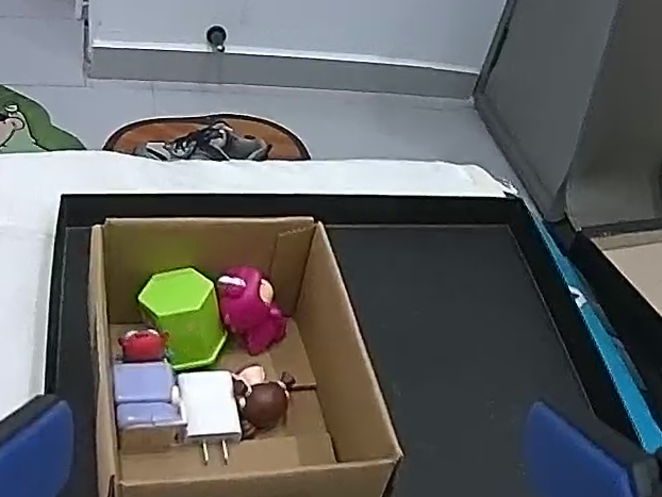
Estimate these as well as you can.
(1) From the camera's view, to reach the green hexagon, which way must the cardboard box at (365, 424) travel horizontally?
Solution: left
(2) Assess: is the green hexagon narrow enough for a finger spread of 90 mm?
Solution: yes
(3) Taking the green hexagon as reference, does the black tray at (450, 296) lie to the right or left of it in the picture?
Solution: right
